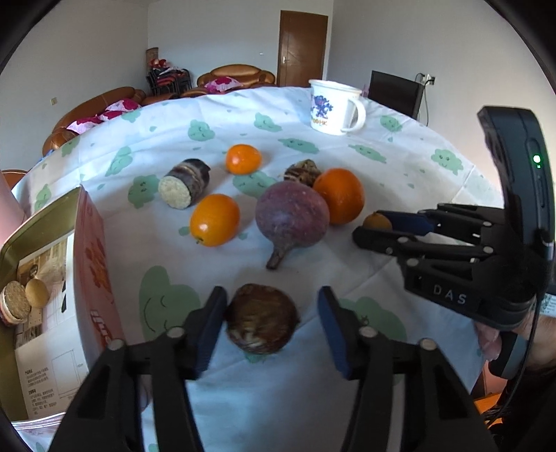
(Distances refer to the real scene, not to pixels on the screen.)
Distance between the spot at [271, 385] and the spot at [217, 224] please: Approximately 10.7 centimeters
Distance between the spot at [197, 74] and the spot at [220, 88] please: Approximately 112.6 centimeters
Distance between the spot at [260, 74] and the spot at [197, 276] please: Approximately 387.7 centimeters
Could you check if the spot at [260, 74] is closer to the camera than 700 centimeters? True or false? True
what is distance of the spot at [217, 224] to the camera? Approximately 14.1 centimeters
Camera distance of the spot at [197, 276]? Approximately 13.9 centimeters
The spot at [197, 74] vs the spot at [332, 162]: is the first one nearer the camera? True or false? False
